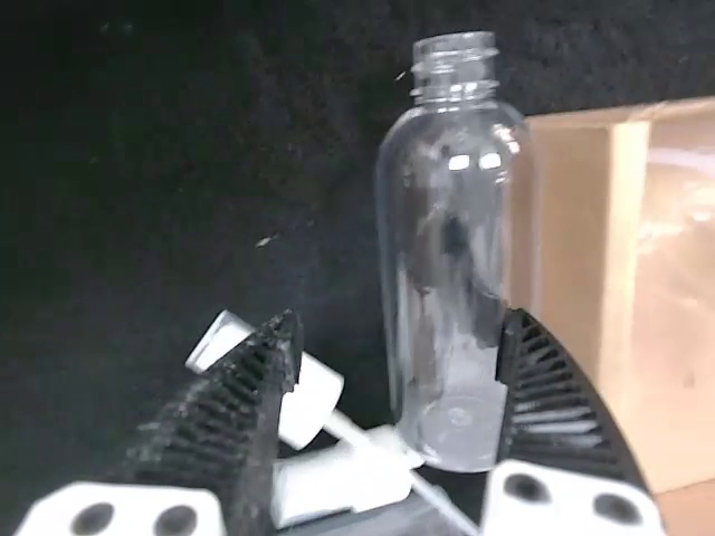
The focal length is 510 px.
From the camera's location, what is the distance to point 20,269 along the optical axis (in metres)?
0.14

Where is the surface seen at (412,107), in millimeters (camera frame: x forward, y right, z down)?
(150, 18, -46)

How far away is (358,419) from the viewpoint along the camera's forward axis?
17.5 cm

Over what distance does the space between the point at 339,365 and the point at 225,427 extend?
76mm

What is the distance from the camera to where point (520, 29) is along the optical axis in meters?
0.15

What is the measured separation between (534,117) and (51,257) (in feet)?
0.48

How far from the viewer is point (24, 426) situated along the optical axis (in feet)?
0.51

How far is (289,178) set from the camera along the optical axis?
149mm

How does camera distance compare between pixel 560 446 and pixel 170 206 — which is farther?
pixel 170 206

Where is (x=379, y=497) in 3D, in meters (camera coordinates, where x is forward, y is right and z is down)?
(0.166, 0.009, 0.077)

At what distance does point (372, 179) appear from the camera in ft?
0.50

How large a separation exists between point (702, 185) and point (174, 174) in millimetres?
173

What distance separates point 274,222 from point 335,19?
0.06 metres

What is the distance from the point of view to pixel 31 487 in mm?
160

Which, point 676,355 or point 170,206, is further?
point 676,355

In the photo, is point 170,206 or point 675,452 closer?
point 170,206

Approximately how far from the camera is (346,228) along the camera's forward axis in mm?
156

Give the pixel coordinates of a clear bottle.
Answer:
(453, 257)
